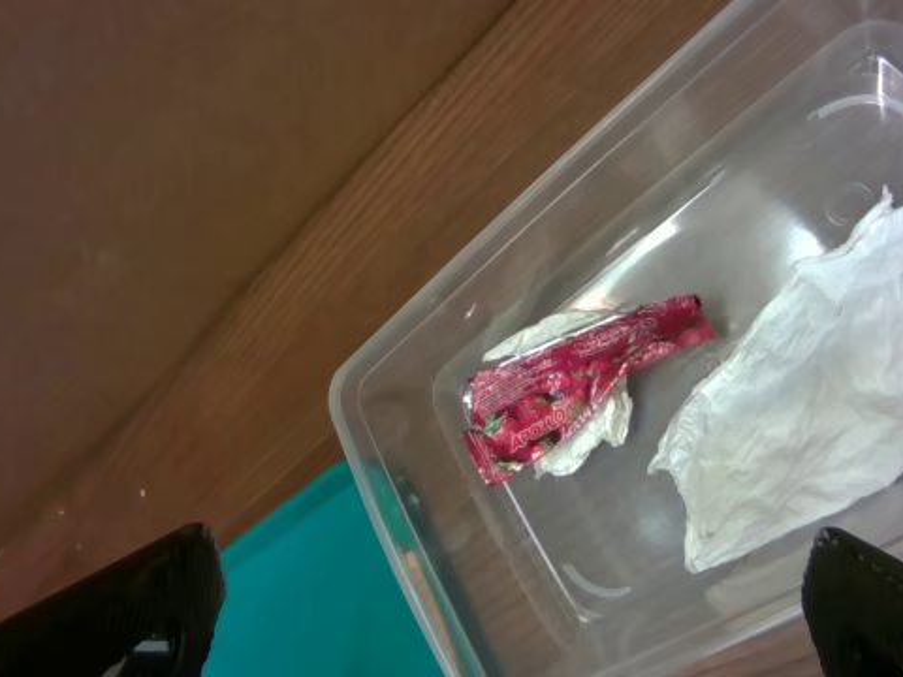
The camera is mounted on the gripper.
To turn away from the white napkin at x=898, y=322, should the wrist camera pan right or left? Answer in JSON.
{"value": "left"}
With col = int(2 * x / width), which index would the white napkin at x=898, y=322 get, column 0 or column 1? Answer in JSON.
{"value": "column 1"}
